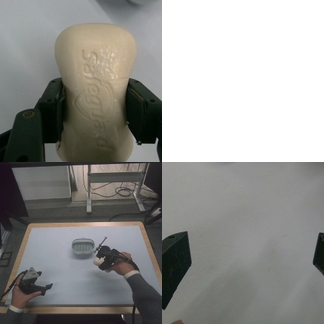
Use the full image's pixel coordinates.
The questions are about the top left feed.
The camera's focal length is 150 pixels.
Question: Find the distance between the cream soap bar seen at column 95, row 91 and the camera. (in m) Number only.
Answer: 0.075

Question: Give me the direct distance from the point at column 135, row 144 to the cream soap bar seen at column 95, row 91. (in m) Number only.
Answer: 0.152

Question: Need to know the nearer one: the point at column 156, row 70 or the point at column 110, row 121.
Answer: point at column 110, row 121

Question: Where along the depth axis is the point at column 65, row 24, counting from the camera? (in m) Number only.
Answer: 0.183

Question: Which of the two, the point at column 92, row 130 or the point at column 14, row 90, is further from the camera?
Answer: point at column 14, row 90

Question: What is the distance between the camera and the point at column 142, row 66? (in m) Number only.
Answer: 0.192

